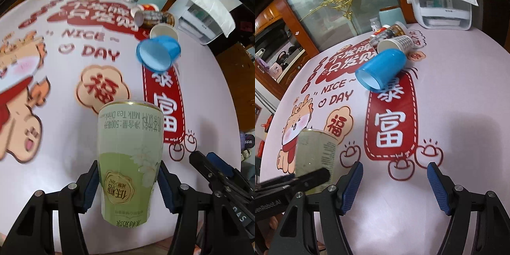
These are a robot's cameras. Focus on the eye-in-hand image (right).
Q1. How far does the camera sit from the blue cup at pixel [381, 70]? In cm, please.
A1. roughly 20.8 cm

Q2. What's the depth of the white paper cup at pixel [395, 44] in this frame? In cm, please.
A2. roughly 22.9 cm

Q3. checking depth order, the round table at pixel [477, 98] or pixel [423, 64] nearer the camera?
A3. the round table at pixel [477, 98]

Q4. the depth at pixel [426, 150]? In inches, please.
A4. roughly 6.6 in

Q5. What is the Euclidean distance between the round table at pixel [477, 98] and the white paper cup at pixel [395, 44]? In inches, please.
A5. roughly 8.4 in

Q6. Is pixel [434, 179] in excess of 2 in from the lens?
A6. yes

